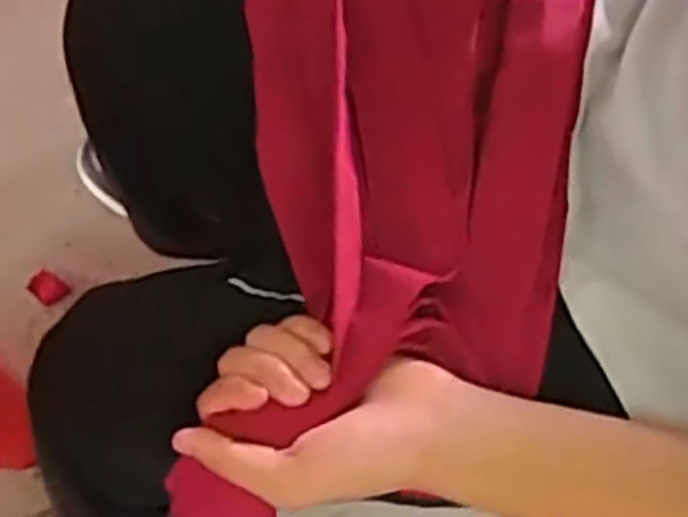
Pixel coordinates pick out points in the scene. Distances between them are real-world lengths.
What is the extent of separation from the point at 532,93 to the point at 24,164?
29.35 inches

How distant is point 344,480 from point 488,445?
6.8cm

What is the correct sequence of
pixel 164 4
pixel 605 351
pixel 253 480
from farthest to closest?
1. pixel 164 4
2. pixel 605 351
3. pixel 253 480

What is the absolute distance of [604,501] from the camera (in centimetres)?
41.9

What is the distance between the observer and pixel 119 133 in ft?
2.560

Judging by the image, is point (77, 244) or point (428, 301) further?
point (77, 244)

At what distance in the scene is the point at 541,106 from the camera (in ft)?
1.716

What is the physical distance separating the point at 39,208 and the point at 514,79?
0.720m

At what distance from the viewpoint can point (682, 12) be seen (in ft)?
1.677

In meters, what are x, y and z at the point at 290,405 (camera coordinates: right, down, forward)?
(-0.026, 0.071, 0.449)

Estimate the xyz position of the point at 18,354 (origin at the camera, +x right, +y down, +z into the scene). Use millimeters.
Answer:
(-373, 110, 1060)

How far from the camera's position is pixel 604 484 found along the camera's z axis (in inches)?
16.51

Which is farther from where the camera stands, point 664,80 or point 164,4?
point 164,4

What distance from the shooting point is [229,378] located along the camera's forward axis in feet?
1.498

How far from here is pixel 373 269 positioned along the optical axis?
0.488m

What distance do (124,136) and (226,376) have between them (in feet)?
1.266

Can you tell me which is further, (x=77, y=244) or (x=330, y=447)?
(x=77, y=244)

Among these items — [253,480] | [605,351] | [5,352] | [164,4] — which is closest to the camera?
[253,480]

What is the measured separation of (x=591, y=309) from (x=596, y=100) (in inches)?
4.68

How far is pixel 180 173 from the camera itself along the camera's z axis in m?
0.829

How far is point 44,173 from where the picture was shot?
1.097 m

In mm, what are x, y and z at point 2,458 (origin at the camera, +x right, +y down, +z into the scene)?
(-341, 200, 923)

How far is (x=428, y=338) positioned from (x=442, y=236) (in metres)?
0.062
